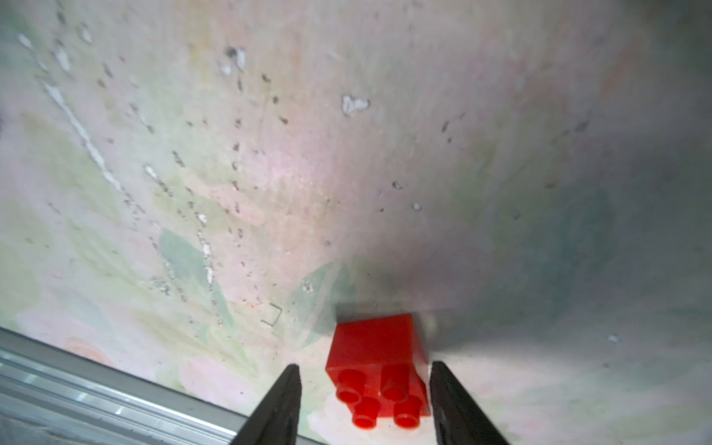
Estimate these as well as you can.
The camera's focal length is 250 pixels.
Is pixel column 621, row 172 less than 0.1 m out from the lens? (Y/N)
Y.
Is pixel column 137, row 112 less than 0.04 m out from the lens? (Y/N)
N.
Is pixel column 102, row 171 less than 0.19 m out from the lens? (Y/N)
Y.
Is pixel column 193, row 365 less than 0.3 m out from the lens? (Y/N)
Y.
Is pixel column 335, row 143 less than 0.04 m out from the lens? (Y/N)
N.
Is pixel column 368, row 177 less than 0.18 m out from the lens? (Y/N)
Y.
